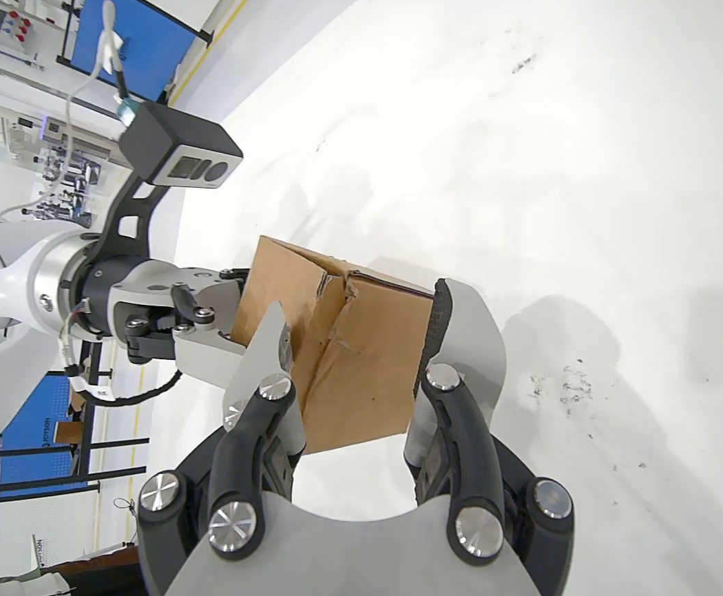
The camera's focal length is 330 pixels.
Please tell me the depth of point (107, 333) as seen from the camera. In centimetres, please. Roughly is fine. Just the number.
22
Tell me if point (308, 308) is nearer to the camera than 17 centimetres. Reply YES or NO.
YES
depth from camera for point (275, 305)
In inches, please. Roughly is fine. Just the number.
5
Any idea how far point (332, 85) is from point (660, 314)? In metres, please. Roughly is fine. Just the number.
0.31
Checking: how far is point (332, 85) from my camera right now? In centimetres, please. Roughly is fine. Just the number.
30
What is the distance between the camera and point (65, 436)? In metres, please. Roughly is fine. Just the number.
1.10
